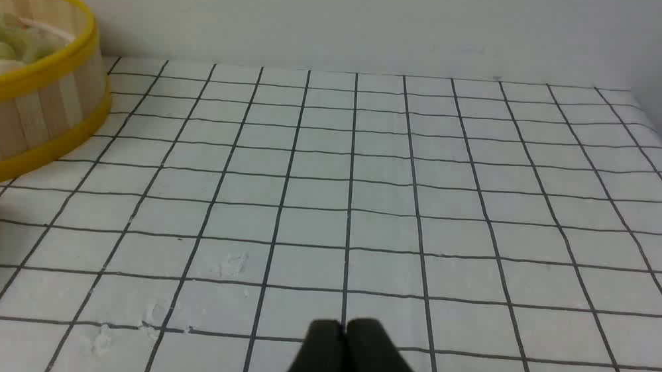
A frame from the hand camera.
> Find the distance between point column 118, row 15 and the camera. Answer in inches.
That's 23.3 inches.
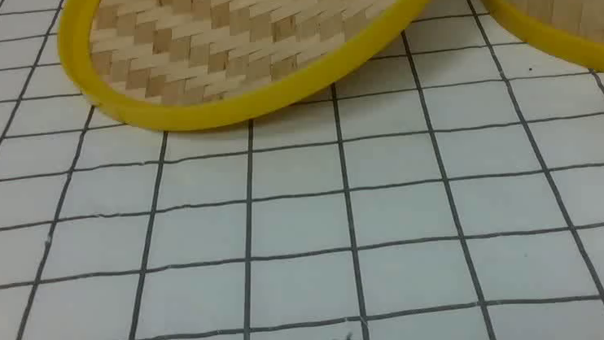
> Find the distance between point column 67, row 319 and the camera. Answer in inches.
That's 11.9 inches.
